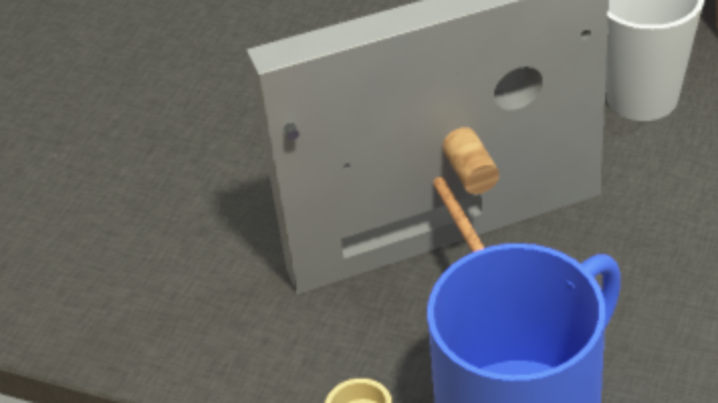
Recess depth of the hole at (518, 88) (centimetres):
1.8
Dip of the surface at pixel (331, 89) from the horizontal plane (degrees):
90
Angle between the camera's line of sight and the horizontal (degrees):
45
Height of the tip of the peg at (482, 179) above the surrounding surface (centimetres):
3.4
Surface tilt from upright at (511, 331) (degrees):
0
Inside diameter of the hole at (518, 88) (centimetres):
3.1
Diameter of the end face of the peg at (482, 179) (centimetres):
2.1
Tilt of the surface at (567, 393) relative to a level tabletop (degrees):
90
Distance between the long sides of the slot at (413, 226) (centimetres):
1.7
